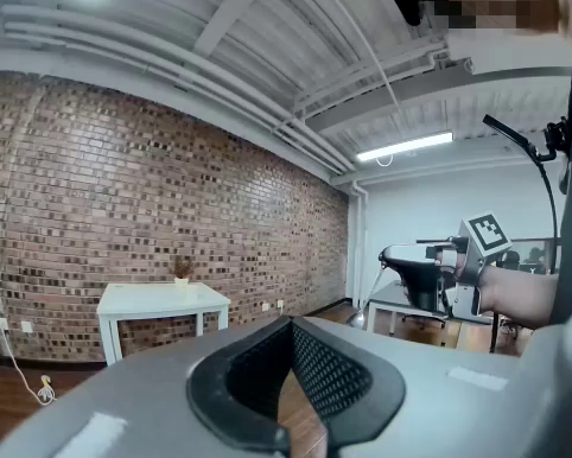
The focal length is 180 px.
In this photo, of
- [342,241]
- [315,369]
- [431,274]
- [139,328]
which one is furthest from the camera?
[342,241]

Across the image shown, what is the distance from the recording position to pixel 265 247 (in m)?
2.129

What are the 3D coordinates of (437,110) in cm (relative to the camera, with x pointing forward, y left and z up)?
(170.2, -200.1, 159.0)

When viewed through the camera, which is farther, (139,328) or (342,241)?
(342,241)

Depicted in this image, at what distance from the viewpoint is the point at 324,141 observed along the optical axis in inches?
88.44

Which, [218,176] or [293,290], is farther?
[293,290]

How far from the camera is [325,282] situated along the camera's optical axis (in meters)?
3.016

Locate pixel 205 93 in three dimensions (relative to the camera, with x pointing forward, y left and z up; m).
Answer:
(1.394, 0.761, 1.300)

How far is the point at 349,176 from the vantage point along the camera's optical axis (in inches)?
120.55

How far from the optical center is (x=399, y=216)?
287.2 cm

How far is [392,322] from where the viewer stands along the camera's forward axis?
203.1cm

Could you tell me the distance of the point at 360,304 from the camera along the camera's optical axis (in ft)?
9.990

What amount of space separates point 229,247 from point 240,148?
3.697ft

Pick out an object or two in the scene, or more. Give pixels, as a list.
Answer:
- spoon [358, 316]

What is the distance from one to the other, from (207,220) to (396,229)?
2.983 metres

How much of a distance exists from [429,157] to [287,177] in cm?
218.7

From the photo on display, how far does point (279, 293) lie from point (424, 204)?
277.5 cm

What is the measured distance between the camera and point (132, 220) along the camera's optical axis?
3.868ft
